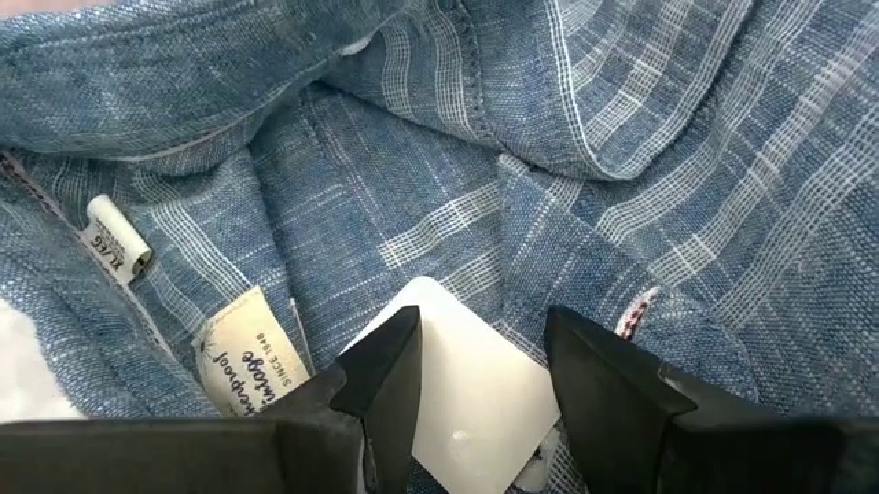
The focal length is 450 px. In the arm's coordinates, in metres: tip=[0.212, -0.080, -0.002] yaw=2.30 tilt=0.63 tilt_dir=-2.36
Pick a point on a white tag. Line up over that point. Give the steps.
White tag: at (460, 378)
Going straight down, the gripper lands at: (484, 329)
Offset right in the image: about -0.006 m
Offset up in the image: about -0.012 m
Image right, in the arm's axes = (cos(yaw), sin(yaw)) = (cos(2.30), sin(2.30)) = (-0.666, 0.746)
Image up, in the arm's axes = (-sin(yaw), cos(yaw)) = (-0.746, -0.666)
Move = offset right * image right + offset up * image up = -0.006 * (-0.666, 0.746) + (-0.012) * (-0.746, -0.666) = (0.013, 0.004) m
Goal = tip + move = (0.212, -0.080) + (0.013, 0.004) = (0.225, -0.076) m
Distance to move = sqrt(0.013^2 + 0.004^2) = 0.014 m
Lined up before moving (within 0.02 m)? 0.014 < 0.02, so yes
